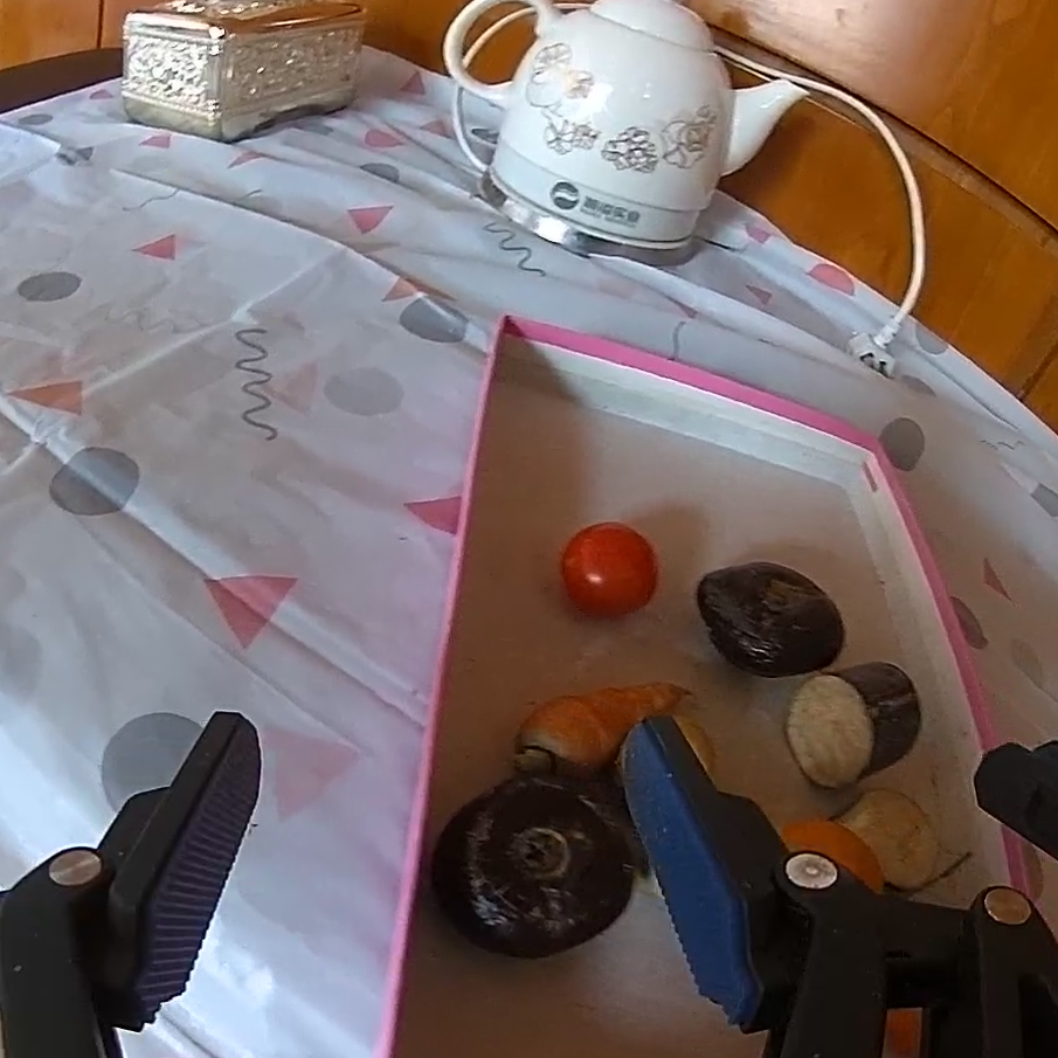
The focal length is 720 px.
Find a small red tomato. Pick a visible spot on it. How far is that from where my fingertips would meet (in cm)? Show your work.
Where the fingertips would meet: pixel (437, 721), depth ≈ 13.1 cm
Small red tomato: pixel (610, 567), depth ≈ 20.4 cm
Ahead = object depth - fingertip depth = 20.4 - 13.1 = 7.3 cm
Right of the fingertips ≈ 5.0 cm
Down from the fingertips ≈ -2.5 cm
Straight-line distance = sqrt(ahead^2 + right^2 + down^2) = sqrt(7.3^2 + 5.0^2 + (-2.5)^2) = 9.2 cm
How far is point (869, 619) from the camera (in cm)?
24.4
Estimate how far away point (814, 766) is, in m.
0.186
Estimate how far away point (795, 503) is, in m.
0.281
